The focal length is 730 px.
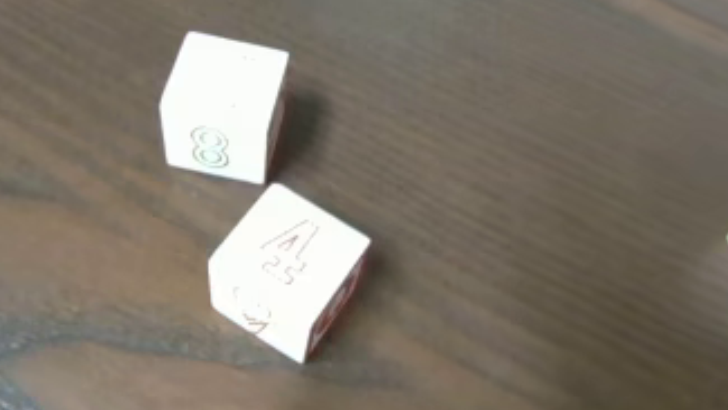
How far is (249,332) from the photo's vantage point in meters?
0.197

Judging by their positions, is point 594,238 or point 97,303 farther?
point 594,238

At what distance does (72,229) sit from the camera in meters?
0.206

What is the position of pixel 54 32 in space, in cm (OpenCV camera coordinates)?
(-10.3, -5.7, 24.1)

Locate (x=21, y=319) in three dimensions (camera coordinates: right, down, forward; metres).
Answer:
(-0.090, 0.030, 0.190)

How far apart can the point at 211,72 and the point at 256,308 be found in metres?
0.068

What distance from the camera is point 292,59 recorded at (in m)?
0.250

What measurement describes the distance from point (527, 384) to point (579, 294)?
0.034 meters

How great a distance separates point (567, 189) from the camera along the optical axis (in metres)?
0.239

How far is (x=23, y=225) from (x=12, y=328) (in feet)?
0.102

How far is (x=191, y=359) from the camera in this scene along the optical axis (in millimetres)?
191

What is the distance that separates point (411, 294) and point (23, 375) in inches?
4.15

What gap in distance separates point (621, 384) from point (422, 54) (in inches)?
5.07

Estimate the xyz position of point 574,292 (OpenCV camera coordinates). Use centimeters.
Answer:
(6.4, 2.6, 21.9)

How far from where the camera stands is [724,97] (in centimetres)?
27.1

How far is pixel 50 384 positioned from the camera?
0.183 metres

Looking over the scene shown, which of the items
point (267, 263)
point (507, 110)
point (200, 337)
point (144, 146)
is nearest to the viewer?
point (267, 263)

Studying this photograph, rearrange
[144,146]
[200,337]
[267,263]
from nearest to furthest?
[267,263] < [200,337] < [144,146]

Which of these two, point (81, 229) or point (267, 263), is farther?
point (81, 229)

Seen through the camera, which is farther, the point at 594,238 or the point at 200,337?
the point at 594,238

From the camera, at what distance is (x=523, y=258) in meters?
0.222

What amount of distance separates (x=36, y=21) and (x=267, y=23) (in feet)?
0.252

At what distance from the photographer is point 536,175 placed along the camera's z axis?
239 millimetres
